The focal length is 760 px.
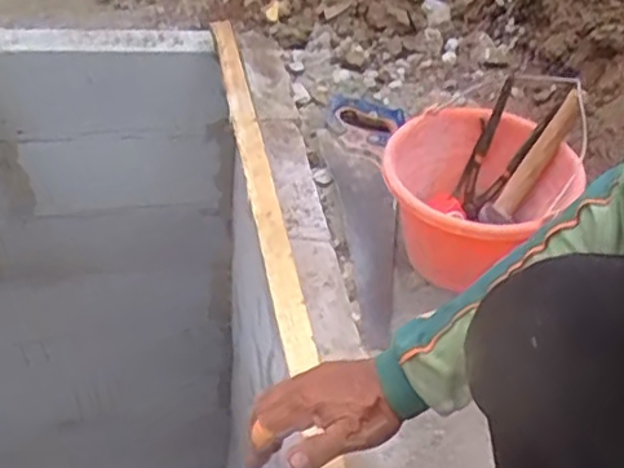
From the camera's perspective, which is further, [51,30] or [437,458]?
[51,30]

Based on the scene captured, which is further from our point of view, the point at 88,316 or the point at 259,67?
the point at 88,316

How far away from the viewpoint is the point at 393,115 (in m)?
1.228

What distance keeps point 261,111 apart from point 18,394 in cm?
104.4

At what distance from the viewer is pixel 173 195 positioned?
162.6cm

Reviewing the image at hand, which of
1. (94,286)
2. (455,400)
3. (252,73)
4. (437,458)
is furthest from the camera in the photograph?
(94,286)

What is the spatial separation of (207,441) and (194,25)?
122.7 centimetres

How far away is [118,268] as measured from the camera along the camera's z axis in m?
1.712

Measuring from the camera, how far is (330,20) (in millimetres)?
1483

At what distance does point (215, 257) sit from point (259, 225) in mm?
804

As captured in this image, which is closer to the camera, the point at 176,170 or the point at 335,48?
the point at 335,48

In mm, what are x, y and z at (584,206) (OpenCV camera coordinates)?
(191, -20, 524)

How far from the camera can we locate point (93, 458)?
207.0 centimetres

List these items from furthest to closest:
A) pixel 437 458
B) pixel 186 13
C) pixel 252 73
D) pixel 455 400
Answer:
1. pixel 186 13
2. pixel 252 73
3. pixel 437 458
4. pixel 455 400

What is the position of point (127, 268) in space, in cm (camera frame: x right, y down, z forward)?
(-41.4, 7.7, 171.1)

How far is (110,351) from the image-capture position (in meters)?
1.850

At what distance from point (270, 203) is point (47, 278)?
0.848 metres

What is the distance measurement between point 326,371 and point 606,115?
2.321ft

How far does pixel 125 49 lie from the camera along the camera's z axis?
1.405 meters

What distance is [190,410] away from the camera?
2088 millimetres

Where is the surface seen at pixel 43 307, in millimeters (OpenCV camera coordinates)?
(-601, 163, 1717)

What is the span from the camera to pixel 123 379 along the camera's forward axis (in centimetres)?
192.7

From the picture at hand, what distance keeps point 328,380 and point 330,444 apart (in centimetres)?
5.8
